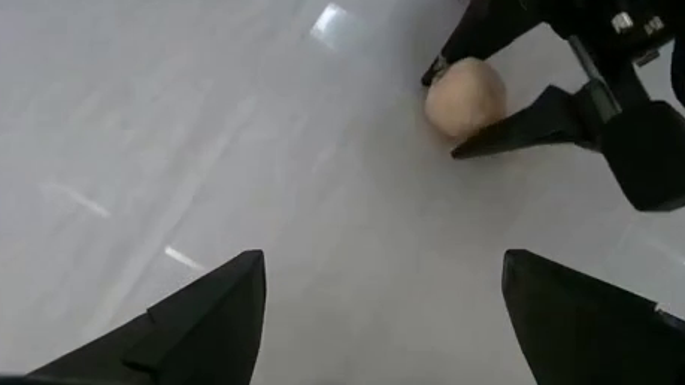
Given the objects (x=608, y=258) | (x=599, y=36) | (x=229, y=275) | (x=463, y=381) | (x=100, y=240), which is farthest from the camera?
(x=608, y=258)

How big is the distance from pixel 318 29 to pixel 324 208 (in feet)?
0.351

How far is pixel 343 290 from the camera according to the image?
257 mm

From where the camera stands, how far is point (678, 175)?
0.601 feet

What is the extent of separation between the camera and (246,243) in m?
0.252

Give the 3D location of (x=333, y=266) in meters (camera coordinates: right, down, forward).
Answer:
(-0.005, 0.039, 0.258)

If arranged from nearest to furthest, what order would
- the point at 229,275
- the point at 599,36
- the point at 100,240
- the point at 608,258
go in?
the point at 229,275
the point at 599,36
the point at 100,240
the point at 608,258

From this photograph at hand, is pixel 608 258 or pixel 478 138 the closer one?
pixel 478 138

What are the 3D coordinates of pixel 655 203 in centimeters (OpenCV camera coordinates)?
(12.2, 0.4, 18.8)

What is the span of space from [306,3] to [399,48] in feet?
0.201

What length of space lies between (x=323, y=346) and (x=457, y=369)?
75mm

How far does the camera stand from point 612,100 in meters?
0.213

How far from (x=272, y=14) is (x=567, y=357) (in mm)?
252

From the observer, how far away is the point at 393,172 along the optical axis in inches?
10.85

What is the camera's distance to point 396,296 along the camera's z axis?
26.2 cm

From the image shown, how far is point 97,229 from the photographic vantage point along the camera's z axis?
0.239 m

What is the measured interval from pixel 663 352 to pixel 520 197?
23.6 cm

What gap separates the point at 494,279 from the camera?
0.274 meters

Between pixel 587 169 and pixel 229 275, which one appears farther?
pixel 587 169

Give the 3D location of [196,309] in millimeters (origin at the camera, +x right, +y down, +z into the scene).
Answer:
(-23, 18, 74)

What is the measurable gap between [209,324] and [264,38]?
23.4cm

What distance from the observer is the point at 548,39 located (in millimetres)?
315

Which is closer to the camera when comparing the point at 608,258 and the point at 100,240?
the point at 100,240
